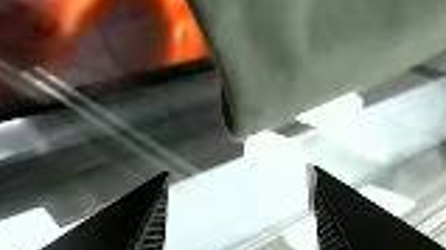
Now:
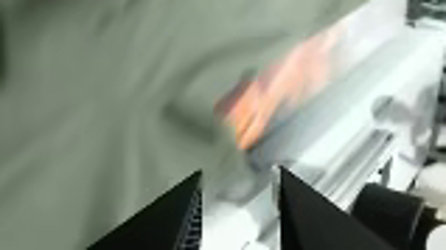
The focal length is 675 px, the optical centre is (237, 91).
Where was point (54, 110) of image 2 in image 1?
out of view
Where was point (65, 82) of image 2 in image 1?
out of view
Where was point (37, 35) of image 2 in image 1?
out of view
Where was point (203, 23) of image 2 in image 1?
out of view
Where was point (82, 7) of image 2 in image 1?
out of view
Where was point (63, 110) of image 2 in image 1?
out of view
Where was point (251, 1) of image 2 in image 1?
out of view
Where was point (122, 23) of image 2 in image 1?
out of view
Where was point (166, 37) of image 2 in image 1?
out of view
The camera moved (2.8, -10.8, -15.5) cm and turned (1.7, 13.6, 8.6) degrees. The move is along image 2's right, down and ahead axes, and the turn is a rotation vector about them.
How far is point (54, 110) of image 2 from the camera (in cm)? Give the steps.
Match in image 1: out of view, so can't triangulate
Depth ≈ 30.2 cm
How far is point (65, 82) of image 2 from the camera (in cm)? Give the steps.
Match in image 1: out of view, so can't triangulate
Depth ≈ 30.4 cm
